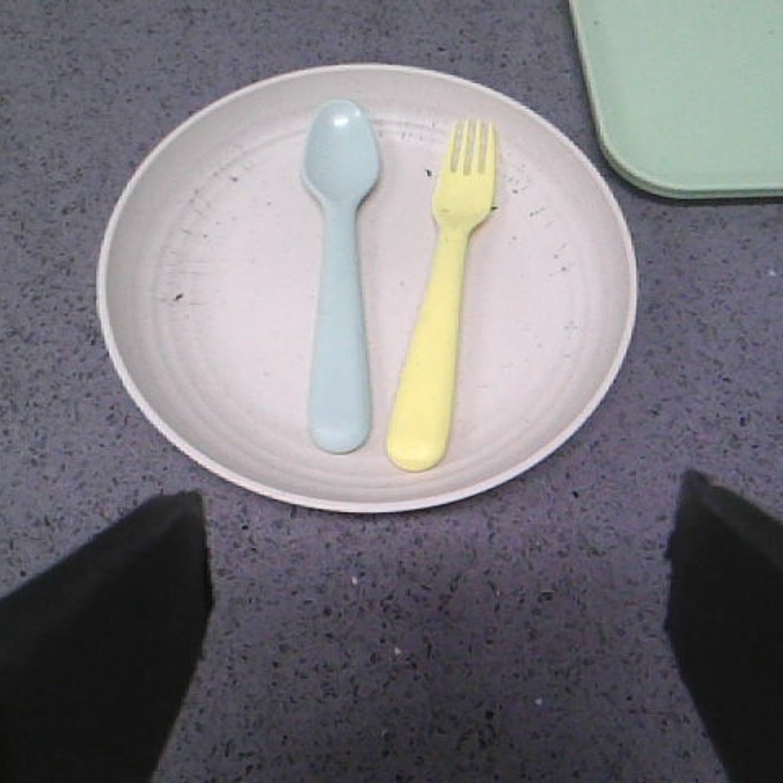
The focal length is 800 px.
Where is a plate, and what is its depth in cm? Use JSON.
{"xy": [211, 253], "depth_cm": 32.5}
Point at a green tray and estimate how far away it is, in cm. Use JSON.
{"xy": [725, 98], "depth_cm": 38.0}
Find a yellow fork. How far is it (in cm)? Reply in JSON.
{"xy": [464, 196], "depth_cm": 34.1}
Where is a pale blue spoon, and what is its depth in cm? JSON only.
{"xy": [341, 162], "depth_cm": 34.1}
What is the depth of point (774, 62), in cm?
39.2
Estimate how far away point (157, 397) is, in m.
0.275
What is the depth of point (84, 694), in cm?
8.0
